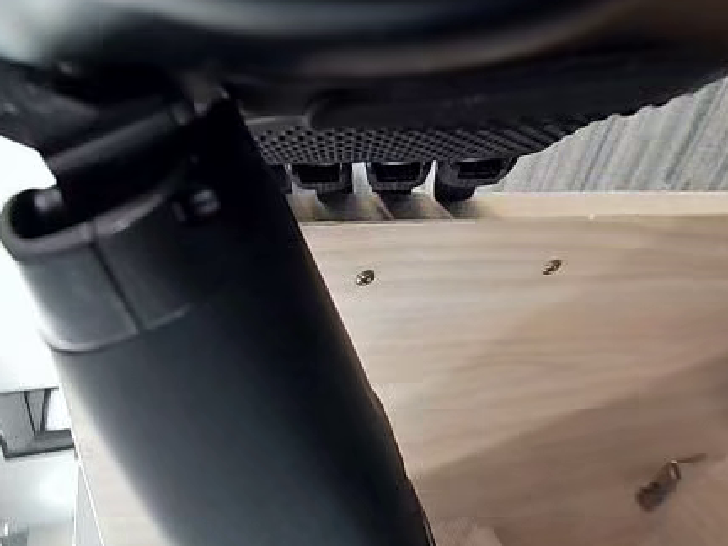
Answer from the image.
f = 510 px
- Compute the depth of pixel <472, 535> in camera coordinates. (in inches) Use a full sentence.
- In this image, the depth of pixel <472, 535> is roughly 18.7 inches.
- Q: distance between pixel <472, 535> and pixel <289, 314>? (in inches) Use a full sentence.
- The Euclidean distance from pixel <472, 535> to pixel <289, 314> measures 19.3 inches.
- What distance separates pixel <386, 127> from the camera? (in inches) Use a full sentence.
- The range from the camera to pixel <386, 127> is 2.6 inches.
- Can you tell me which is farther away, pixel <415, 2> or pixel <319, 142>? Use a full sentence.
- In terms of distance to the camera, between pixel <415, 2> and pixel <319, 142> the larger belongs to pixel <319, 142>.
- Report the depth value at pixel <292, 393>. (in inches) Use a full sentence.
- The distance from the camera to pixel <292, 393> is 2.4 inches.
